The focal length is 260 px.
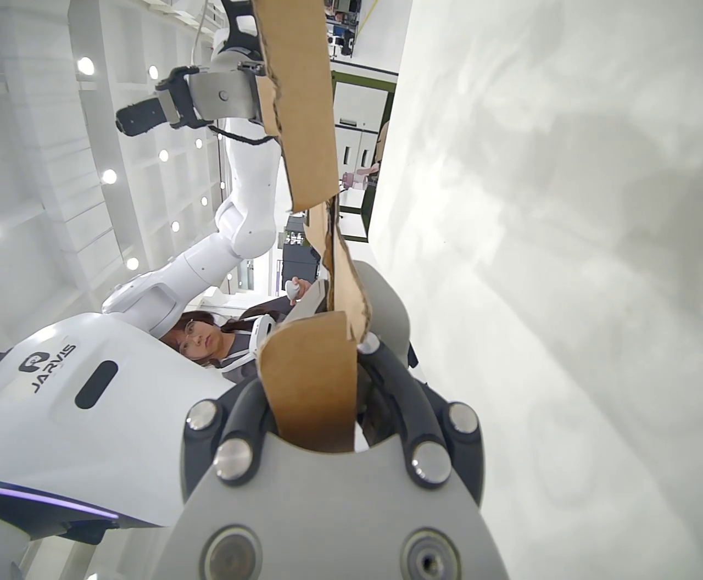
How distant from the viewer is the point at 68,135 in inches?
133.89

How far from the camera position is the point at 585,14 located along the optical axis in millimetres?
156

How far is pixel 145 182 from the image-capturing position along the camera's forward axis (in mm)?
4803

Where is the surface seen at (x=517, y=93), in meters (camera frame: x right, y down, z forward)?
(0.163, -0.170, 0.228)

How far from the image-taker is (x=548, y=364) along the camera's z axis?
0.608ft

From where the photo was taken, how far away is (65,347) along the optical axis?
320 mm

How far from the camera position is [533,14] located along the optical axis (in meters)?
0.20

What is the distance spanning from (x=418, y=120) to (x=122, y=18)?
19.940ft

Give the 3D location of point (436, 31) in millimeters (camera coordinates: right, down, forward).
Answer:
(149, -387, 387)

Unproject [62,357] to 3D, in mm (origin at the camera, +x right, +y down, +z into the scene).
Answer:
(-358, 106, 307)

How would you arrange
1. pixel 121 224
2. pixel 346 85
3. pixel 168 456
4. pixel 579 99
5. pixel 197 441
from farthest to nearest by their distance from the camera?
pixel 121 224 → pixel 346 85 → pixel 168 456 → pixel 579 99 → pixel 197 441

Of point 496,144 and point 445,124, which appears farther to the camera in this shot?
point 445,124

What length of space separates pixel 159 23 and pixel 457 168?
22.609 feet

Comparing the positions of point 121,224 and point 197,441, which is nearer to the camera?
point 197,441

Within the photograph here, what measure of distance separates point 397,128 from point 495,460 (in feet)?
1.97

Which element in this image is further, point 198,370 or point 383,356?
point 198,370

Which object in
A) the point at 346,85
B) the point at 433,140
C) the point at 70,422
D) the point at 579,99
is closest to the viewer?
the point at 579,99

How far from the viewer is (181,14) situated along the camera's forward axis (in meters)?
4.17

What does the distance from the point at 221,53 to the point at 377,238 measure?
1.679ft

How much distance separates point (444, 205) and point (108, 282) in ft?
19.11

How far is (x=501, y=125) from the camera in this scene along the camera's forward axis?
249 mm

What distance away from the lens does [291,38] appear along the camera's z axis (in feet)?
0.21

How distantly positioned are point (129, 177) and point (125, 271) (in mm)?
1720
